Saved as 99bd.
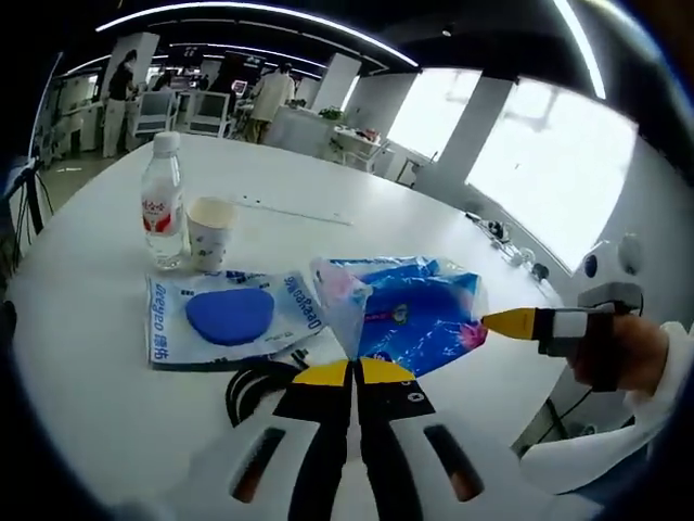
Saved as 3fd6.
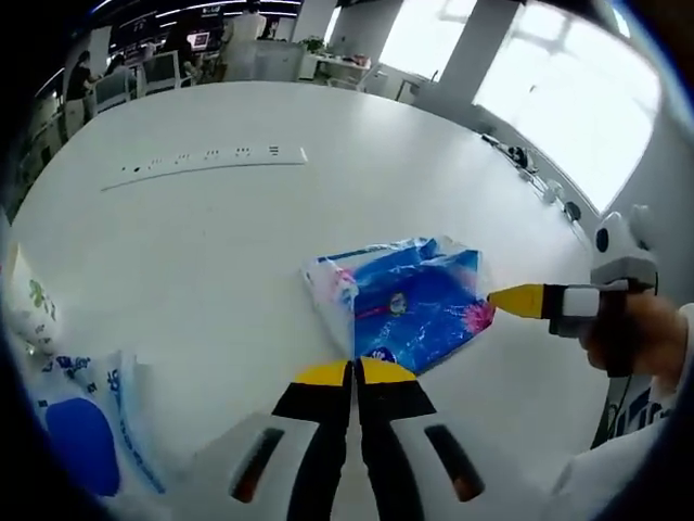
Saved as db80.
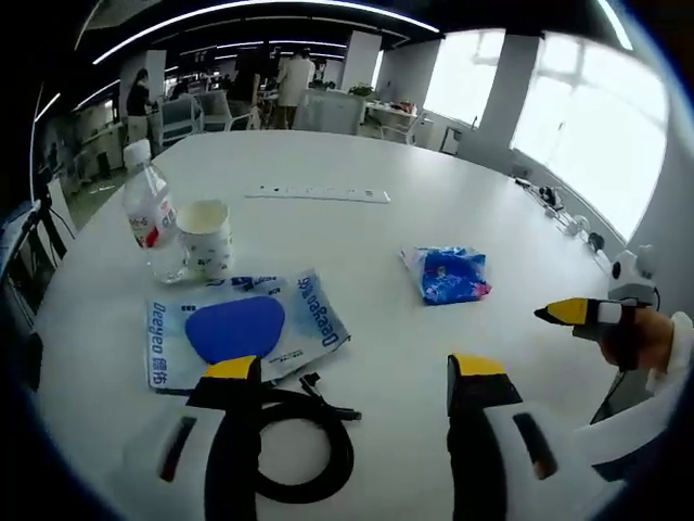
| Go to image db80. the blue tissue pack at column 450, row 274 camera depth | 0.323 m |
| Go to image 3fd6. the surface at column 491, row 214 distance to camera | 0.347 m |
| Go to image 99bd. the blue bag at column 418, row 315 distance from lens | 0.151 m |
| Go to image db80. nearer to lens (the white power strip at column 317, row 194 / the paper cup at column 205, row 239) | the paper cup |
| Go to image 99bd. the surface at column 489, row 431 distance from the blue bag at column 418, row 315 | 0.276 m |
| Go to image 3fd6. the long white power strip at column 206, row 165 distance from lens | 0.215 m |
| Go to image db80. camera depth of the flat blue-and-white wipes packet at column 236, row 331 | 0.197 m |
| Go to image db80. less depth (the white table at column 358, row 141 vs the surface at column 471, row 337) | the surface at column 471, row 337 |
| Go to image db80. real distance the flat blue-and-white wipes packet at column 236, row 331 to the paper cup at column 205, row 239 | 0.099 m |
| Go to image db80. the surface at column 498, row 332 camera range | 0.267 m |
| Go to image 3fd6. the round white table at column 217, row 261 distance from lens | 0.152 m |
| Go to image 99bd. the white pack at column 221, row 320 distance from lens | 0.215 m |
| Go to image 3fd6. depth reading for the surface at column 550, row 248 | 0.380 m |
